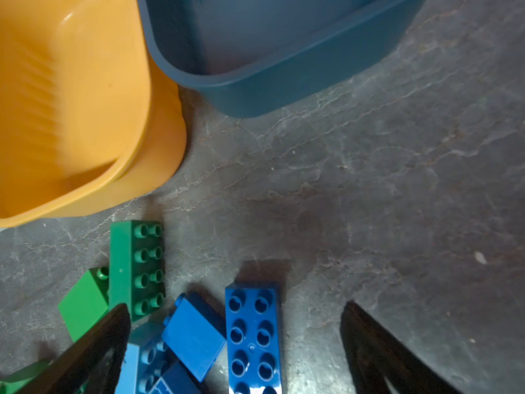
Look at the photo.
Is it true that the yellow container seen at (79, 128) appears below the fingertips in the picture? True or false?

False

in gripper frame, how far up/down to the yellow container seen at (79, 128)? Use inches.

Up: 1.5 inches

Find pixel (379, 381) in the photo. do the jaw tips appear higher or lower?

Higher

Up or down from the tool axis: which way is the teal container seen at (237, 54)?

Up

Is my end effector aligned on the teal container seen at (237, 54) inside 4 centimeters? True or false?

False

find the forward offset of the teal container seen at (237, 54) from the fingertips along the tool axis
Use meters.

0.142 meters

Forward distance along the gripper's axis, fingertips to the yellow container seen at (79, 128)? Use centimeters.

16.7 centimeters

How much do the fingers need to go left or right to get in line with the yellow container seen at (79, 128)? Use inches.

Left: 6.0 inches

